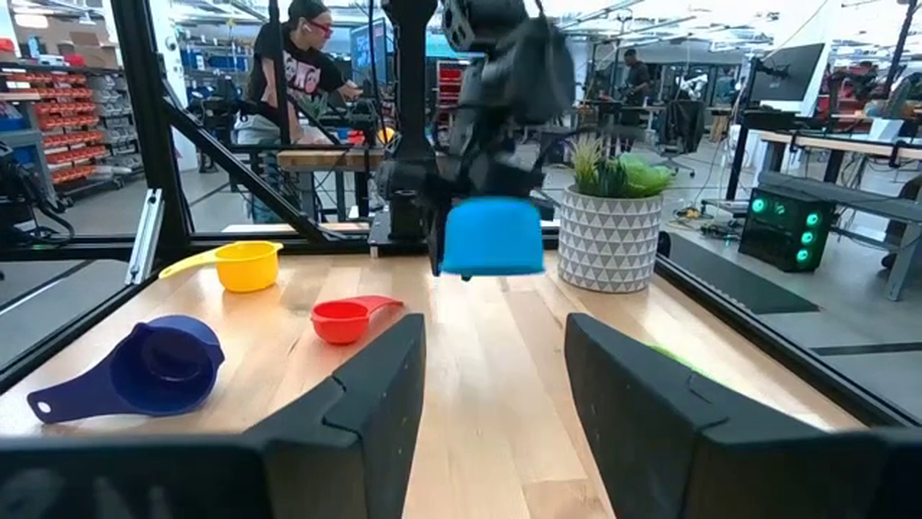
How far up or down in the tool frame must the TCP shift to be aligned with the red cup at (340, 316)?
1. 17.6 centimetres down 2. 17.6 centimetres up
1. 17.6 centimetres down
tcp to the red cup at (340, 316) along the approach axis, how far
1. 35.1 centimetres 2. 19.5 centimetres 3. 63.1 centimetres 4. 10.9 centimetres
1. 35.1 centimetres
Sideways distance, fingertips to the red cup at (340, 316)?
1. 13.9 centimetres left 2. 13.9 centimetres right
1. 13.9 centimetres left
